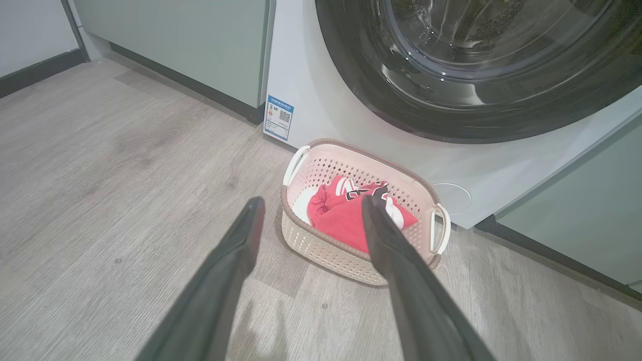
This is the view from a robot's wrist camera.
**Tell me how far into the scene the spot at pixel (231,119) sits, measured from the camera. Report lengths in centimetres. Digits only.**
72.9

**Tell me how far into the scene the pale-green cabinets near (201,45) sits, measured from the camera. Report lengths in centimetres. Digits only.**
56.8

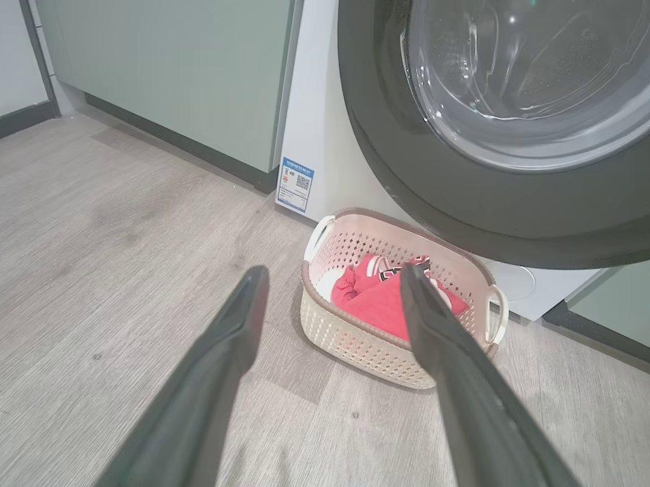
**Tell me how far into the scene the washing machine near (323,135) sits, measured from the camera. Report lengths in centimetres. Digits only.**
59.7

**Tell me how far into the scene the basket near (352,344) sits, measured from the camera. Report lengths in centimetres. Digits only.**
46.9

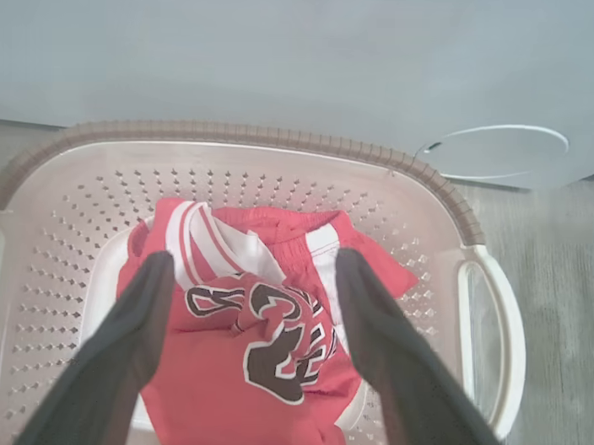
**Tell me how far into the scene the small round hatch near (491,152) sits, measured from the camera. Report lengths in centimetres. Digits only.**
35.3

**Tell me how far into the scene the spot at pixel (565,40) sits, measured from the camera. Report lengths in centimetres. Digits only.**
21.9

